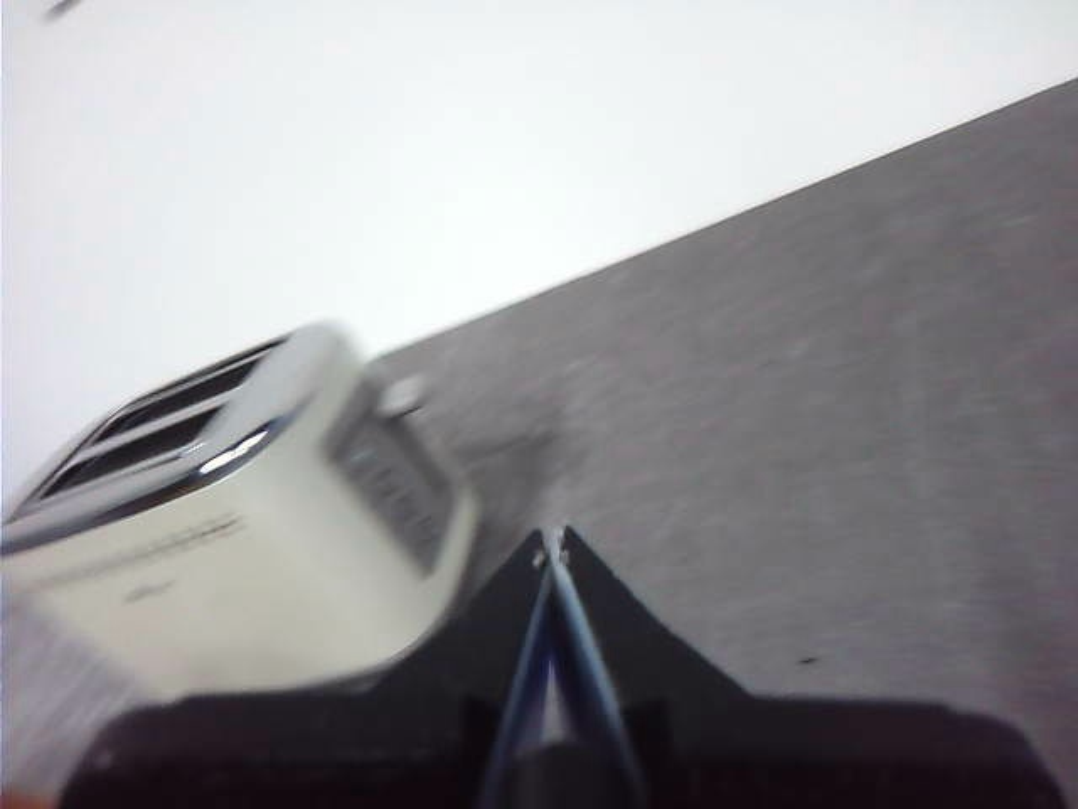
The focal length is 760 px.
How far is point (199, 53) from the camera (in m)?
0.74
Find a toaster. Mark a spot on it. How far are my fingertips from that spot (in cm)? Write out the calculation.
Where the fingertips would meet: pixel (558, 584), depth: about 12.3 cm
Toaster: pixel (221, 540), depth: about 38.8 cm
Ahead = object depth - fingertip depth = 38.8 - 12.3 = 26.5 cm
Right of the fingertips: about -16.9 cm
Down from the fingertips: about 4.1 cm
Total distance = sqrt(ahead^2 + right^2 + down^2) = sqrt(26.5^2 + (-16.9)^2 + 4.1^2) = 31.7 cm
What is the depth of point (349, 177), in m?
0.79
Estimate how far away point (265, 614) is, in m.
0.42
